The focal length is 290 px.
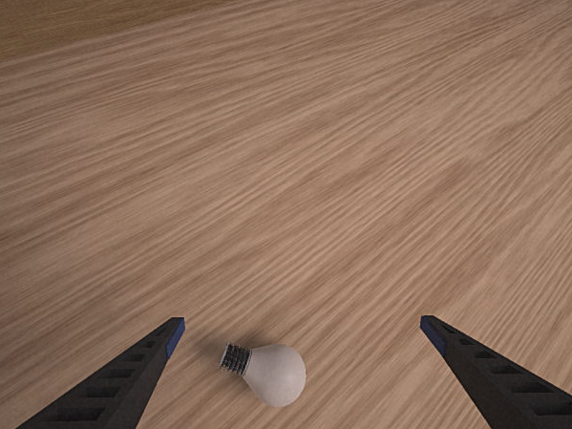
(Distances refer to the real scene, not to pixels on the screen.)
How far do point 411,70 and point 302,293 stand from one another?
306 mm

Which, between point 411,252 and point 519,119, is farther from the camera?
point 519,119

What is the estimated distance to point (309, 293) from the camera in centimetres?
22.5

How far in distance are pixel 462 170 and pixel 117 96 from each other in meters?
0.348

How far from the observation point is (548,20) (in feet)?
1.567

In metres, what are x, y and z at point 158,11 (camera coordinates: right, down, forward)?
(-0.496, -0.785, 1.115)

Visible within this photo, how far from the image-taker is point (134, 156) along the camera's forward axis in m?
0.234

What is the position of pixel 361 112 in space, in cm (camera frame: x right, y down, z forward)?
(8.1, -10.9, 30.8)

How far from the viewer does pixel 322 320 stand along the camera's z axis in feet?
0.721

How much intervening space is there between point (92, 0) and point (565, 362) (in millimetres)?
1563

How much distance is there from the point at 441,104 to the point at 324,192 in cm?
20.3

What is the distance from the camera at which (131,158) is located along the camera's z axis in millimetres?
233

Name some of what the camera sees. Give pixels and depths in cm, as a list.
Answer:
- bulb (267,371): 17.0 cm

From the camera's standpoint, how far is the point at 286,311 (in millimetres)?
216

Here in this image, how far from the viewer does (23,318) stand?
7.07 inches

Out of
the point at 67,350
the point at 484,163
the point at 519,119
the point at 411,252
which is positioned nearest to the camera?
the point at 67,350

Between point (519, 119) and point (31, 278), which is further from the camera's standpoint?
point (519, 119)

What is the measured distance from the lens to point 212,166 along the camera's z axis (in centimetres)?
24.6
